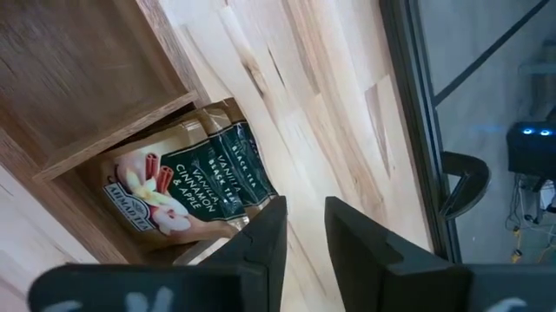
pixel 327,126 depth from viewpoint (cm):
24.7
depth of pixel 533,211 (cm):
347.3
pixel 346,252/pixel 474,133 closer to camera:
pixel 346,252
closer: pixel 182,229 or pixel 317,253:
pixel 182,229
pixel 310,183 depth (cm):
24.8
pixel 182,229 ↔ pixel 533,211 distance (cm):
466.2
